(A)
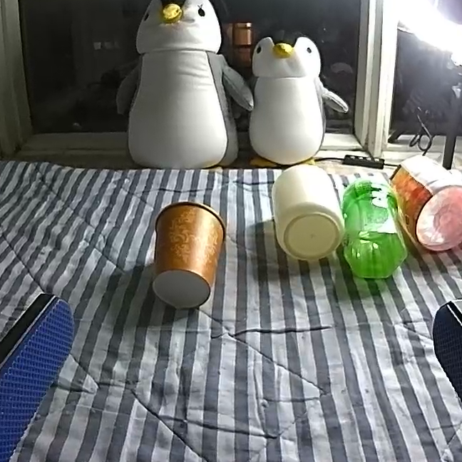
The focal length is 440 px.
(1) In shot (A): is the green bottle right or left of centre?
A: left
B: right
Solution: B
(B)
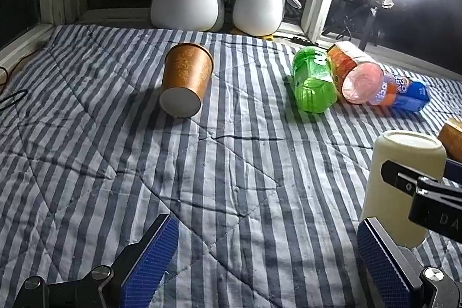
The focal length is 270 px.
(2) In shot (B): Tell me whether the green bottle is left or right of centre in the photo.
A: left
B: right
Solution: B
